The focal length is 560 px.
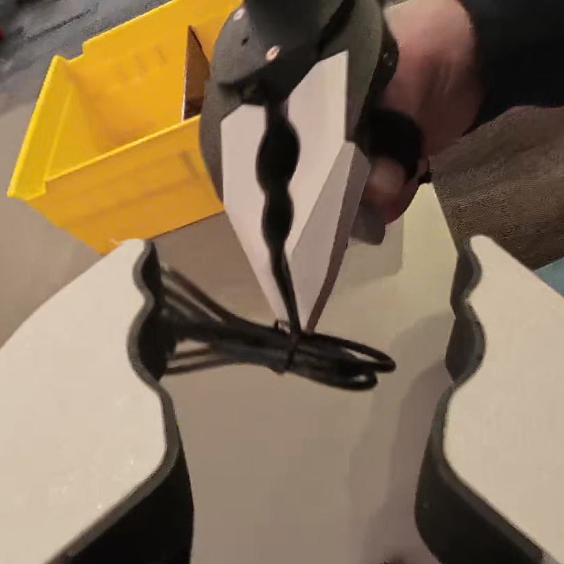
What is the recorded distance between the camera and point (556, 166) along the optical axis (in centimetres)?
122.6

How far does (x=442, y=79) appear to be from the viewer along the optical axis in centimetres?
26.3

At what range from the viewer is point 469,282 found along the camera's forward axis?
106 millimetres

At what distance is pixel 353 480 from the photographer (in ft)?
1.039

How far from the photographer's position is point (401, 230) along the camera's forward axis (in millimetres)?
404

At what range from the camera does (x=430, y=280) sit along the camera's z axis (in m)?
0.370
